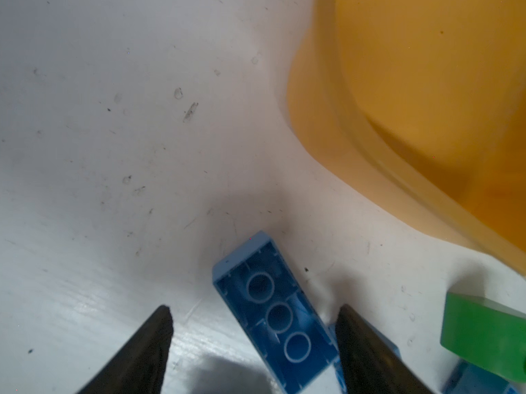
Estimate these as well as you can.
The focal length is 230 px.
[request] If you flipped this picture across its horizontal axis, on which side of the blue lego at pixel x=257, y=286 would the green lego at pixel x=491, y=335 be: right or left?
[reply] Right.
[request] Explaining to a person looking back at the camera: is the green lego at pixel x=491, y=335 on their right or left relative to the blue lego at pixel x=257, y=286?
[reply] Left.
